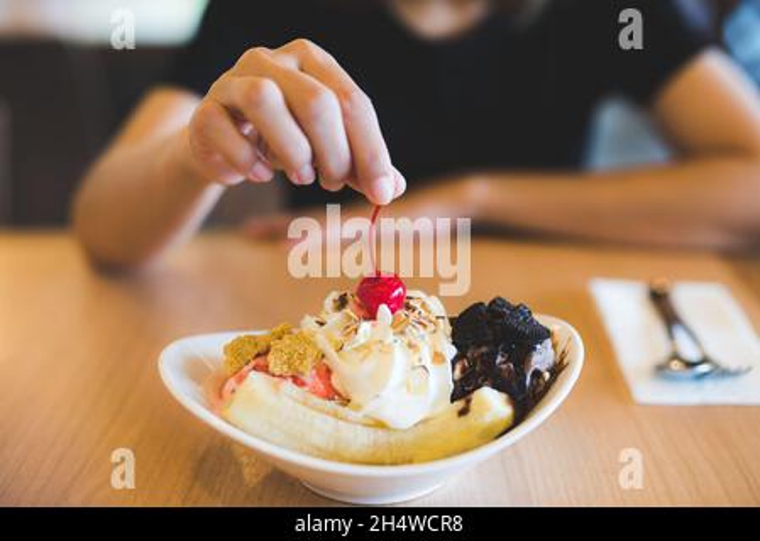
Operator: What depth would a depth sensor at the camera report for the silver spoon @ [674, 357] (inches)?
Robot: 30.2 inches
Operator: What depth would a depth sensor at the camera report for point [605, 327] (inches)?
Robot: 32.7 inches
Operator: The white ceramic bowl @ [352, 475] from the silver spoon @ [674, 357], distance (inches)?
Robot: 10.8 inches
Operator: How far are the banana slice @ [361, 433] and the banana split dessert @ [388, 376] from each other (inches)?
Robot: 1.2 inches
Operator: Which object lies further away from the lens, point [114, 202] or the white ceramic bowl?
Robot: point [114, 202]
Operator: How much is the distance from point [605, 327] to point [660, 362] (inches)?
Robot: 2.7 inches
